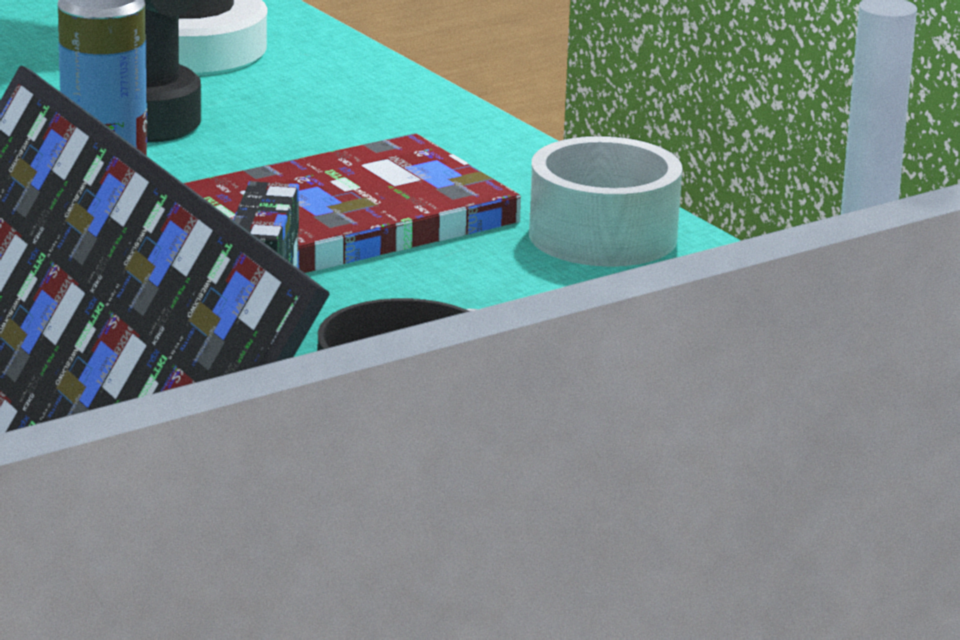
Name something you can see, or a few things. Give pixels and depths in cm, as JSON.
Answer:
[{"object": "book", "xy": [376, 199], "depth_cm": 192.9}]

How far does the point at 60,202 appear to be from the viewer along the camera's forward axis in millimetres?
1596

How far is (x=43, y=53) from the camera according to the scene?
2198mm

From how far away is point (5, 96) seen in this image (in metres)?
1.671

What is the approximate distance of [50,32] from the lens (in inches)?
88.10

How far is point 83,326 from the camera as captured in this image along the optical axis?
1.542m

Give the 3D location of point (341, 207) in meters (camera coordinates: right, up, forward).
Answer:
(-0.085, 0.069, 1.915)

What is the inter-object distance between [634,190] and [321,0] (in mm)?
2906

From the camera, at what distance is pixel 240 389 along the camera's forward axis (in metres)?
1.054

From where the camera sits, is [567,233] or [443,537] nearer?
[443,537]

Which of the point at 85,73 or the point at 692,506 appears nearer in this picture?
the point at 692,506

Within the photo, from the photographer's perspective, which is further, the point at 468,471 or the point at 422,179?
the point at 422,179

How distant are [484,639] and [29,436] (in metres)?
0.217

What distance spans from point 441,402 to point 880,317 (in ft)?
0.681

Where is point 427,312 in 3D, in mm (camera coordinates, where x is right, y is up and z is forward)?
(-27, 4, 1577)

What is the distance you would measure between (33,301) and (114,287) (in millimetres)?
66

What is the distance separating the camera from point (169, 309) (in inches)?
58.91

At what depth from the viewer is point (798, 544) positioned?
123.5 centimetres
